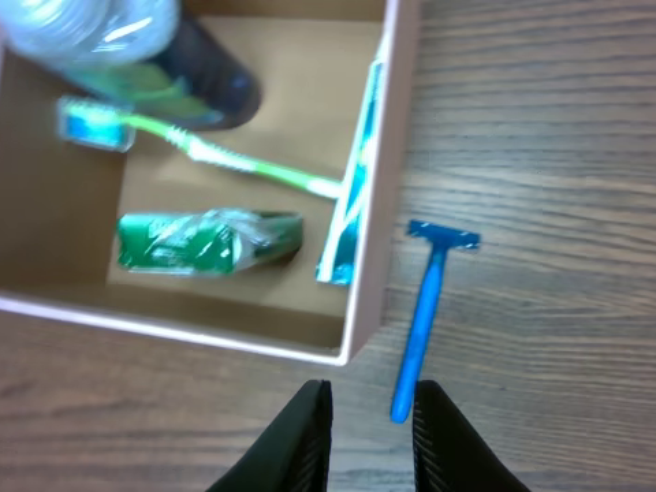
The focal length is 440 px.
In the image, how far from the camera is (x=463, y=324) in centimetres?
25.1

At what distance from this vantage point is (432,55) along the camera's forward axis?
26.4cm

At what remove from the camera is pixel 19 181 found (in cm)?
23.4

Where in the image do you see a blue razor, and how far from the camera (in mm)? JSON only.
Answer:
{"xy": [422, 321], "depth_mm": 253}

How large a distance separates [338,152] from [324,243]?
0.187 ft

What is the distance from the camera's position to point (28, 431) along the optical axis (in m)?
0.314

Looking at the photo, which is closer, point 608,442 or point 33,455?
point 608,442

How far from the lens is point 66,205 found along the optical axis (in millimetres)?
263

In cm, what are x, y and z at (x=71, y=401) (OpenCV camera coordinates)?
(-16.9, 10.3, 30.7)

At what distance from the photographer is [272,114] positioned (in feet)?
0.936

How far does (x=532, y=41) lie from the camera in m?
0.250

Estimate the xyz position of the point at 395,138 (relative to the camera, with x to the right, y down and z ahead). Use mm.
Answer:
(35, -54, 222)

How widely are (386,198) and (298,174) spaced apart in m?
0.074

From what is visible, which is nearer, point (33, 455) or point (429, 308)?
point (429, 308)

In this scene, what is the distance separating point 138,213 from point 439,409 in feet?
0.896

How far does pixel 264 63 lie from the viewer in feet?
0.946

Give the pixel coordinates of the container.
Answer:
[365,321]

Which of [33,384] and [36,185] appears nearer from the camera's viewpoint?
[36,185]

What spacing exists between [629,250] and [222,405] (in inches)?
10.11
